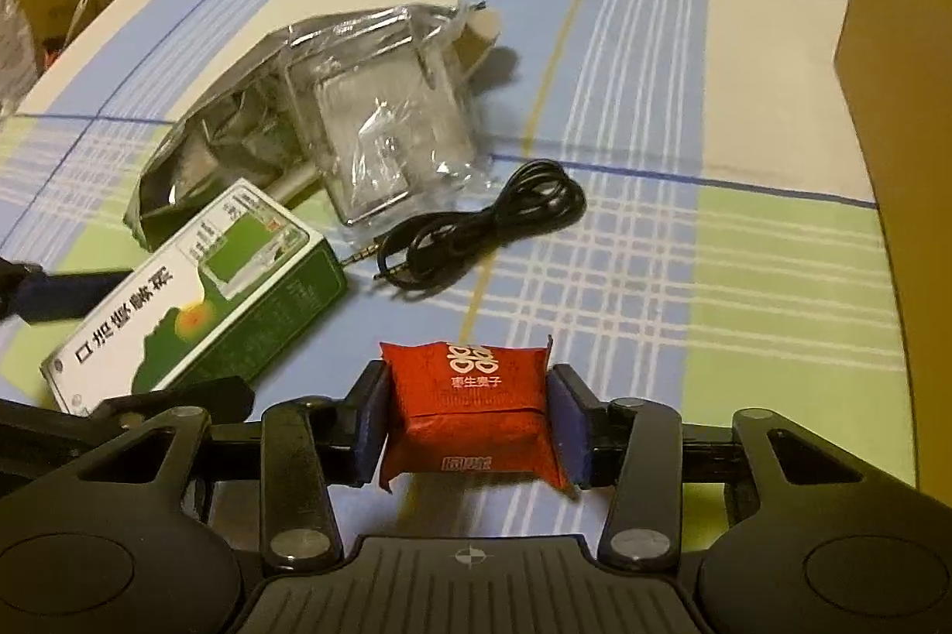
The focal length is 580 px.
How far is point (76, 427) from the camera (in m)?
0.110
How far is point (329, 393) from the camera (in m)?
0.189
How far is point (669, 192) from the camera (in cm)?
22.2
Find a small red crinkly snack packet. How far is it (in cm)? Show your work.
Pixel: (469, 406)
Opposite edges: (473, 346), (473, 471)
Size in pixels = 471 - 346 = 125 px
True size ≈ 3.0 cm
Distance = focal length * true size / size in pixels = 580 * 3.0 / 125 = 13.9 cm
